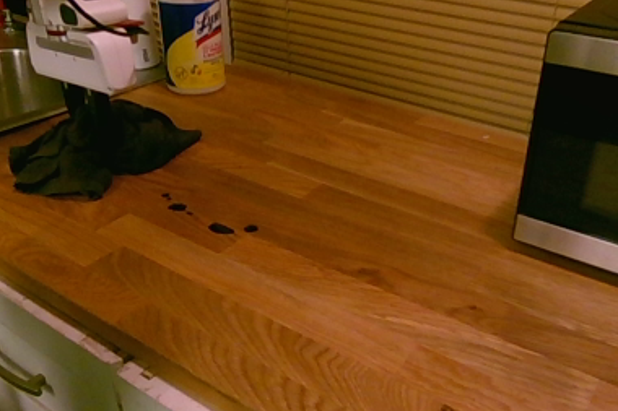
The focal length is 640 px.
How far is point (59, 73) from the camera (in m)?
0.834
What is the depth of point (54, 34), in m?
0.785
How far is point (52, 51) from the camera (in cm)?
82.6
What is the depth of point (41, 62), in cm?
85.8
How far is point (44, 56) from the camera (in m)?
0.846
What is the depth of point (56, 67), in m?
0.834
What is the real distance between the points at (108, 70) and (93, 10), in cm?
6.8
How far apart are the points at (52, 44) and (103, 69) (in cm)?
12.5
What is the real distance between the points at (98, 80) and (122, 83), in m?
0.029
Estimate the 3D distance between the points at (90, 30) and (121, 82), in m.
0.067
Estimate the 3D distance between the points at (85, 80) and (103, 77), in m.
0.049
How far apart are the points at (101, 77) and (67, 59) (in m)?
0.082
